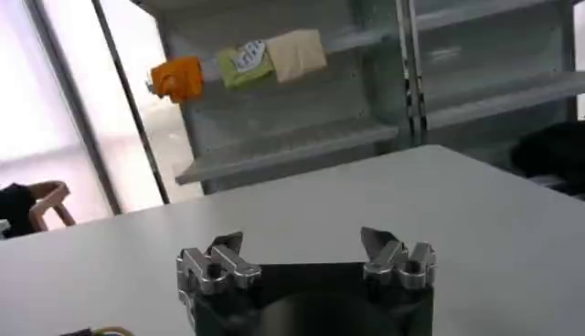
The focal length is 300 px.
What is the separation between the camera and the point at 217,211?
1.853 ft

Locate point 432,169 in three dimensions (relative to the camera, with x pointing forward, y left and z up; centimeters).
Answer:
(53.0, -24.0, 0.8)

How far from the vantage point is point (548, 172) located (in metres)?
1.25

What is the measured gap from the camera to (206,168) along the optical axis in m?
1.23

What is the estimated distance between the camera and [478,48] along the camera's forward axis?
145.0 cm

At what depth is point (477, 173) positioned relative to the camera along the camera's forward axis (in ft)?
1.55

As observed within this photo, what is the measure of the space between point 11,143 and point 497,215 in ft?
8.03

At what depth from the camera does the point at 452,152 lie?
590 millimetres

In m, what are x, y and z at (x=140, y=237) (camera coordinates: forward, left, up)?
(0.525, 0.272, -0.112)

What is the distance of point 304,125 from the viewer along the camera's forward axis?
5.058 feet

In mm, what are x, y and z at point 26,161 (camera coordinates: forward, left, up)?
(1839, 1654, 77)

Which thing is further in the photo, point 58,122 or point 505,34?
point 58,122

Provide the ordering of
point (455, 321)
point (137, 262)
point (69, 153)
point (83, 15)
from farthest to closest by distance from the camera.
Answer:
point (69, 153)
point (83, 15)
point (137, 262)
point (455, 321)

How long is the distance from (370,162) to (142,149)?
1589mm

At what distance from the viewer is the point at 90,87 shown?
1714 millimetres

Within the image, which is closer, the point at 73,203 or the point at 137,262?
the point at 137,262

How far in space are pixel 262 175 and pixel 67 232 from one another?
0.96 meters

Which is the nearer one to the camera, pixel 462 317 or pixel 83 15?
pixel 462 317

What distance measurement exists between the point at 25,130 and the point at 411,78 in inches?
84.67

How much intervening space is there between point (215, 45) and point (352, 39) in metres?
0.70

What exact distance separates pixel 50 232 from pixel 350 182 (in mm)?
672

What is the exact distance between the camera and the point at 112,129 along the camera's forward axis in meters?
1.77

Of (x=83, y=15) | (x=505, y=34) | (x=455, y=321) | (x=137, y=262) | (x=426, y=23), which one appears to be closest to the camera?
(x=455, y=321)
